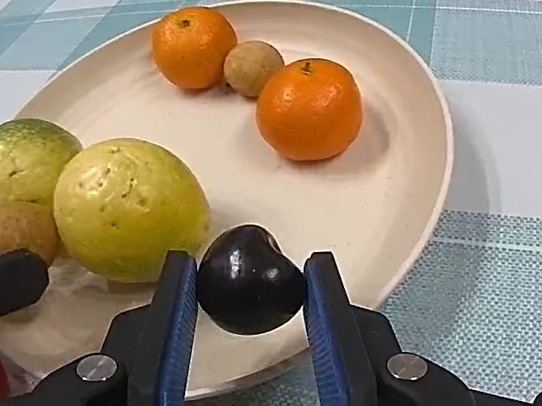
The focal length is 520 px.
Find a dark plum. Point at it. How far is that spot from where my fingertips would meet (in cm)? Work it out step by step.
Where the fingertips would meet: pixel (251, 289), depth ≈ 12.9 cm
Dark plum: pixel (251, 291), depth ≈ 11.0 cm
Ahead = object depth − fingertip depth = 11.0 − 12.9 = -1.9 cm
Right of the fingertips ≈ 0.0 cm
Down from the fingertips ≈ -0.5 cm
Straight-line distance = √(ahead² + right² + down²) = √((-1.9)² + 0.0² + (-0.5)²) = 2.0 cm
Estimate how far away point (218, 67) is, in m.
0.237
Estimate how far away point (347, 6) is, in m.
0.284
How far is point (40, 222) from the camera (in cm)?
16.4
